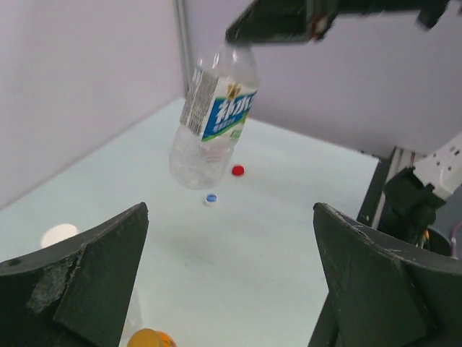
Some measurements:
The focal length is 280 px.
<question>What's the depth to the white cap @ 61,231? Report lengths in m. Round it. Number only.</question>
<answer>0.32</answer>
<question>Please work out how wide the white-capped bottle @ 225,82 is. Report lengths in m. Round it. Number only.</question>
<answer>0.07</answer>
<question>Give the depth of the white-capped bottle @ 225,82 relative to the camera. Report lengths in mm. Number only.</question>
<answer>289</answer>
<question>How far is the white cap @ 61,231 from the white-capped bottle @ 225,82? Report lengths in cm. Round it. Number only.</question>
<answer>25</answer>
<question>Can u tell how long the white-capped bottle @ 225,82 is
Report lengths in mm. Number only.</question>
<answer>173</answer>
